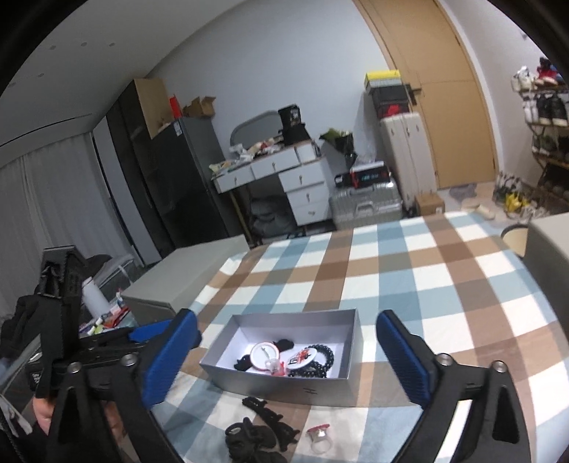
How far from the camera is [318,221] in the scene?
1811 mm

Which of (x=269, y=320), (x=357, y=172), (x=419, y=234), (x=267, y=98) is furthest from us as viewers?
(x=267, y=98)

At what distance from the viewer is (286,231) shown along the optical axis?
199.9cm

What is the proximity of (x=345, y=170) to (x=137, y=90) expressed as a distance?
2482 millimetres

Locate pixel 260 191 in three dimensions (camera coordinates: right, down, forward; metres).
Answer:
(-0.244, -0.414, 2.306)

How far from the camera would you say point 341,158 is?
191.5cm

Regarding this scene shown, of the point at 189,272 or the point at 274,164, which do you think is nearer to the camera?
the point at 189,272

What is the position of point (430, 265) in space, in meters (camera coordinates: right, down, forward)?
(0.259, 0.057, 0.335)

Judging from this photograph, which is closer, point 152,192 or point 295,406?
point 295,406

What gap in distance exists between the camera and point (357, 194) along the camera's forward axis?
1.375m

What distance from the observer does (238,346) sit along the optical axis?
0.985ft

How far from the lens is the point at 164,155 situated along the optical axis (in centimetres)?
197.9

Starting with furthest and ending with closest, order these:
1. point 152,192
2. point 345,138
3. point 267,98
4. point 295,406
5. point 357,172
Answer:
point 152,192
point 267,98
point 345,138
point 357,172
point 295,406

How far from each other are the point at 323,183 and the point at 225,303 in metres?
1.378

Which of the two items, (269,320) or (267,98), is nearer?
(269,320)

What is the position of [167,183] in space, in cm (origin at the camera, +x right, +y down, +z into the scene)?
(-122.1, -52.0, 211.2)

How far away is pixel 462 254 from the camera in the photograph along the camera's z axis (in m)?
0.316

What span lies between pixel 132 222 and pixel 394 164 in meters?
3.178

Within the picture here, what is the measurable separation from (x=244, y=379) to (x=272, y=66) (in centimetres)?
235.9

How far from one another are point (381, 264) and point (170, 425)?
1.487 feet

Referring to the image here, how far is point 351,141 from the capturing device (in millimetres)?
1711

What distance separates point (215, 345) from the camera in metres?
0.261

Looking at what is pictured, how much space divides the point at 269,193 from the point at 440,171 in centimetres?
172.0
